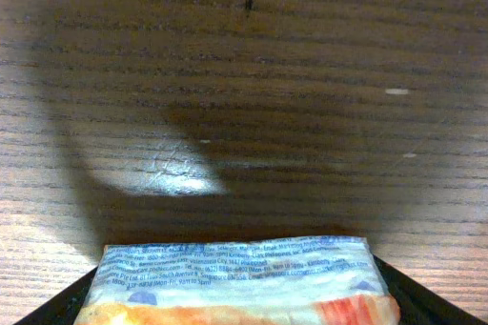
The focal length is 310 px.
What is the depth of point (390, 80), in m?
0.067
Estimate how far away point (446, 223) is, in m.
0.088
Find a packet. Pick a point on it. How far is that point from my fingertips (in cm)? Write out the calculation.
Where the fingertips would meet: at (226, 283), depth ≈ 9.5 cm
Packet: at (285, 290), depth ≈ 7.0 cm
Forward = object depth - fingertip depth = 7.0 - 9.5 = -2.5 cm
Right of the fingertips ≈ 1.3 cm
Down from the fingertips ≈ -0.8 cm
Distance = √(forward² + right² + down²) = √((-2.5)² + 1.3² + (-0.8)²) = 2.9 cm
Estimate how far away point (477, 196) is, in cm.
8.3
